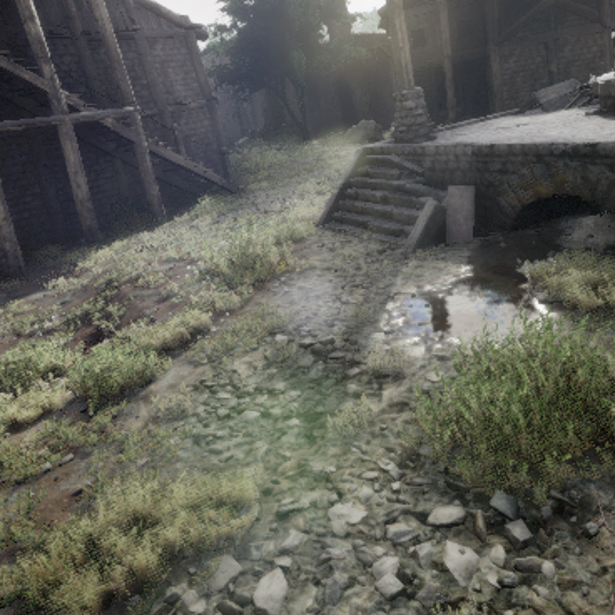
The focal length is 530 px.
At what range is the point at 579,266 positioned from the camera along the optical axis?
708cm

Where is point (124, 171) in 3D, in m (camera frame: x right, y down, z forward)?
(-6.58, -5.01, 19.01)

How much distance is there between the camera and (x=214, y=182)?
19536mm

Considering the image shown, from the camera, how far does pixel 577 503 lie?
3.79m

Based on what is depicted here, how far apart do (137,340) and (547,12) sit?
24.5 meters

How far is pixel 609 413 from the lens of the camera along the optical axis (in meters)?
4.23

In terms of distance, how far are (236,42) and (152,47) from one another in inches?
497

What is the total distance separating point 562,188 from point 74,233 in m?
15.5

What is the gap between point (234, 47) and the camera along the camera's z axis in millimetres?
30419

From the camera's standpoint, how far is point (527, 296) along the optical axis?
672 cm

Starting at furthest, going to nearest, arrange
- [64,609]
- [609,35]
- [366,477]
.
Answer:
[609,35], [366,477], [64,609]

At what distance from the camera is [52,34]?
16.4 m

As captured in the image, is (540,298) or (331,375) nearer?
(331,375)

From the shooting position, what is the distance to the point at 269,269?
9.94 m

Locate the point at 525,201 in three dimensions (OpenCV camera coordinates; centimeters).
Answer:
(368, -181, 868)

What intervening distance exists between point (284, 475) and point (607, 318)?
3925 millimetres

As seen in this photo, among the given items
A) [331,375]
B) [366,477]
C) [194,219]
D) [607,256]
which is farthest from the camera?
[194,219]

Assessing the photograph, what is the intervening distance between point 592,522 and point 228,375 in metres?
4.08

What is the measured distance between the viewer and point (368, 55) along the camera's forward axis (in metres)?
32.3

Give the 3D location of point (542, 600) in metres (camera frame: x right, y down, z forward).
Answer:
(1.32, 1.60, 3.26)

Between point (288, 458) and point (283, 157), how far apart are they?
2031cm

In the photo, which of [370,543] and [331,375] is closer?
[370,543]

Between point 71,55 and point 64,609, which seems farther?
point 71,55
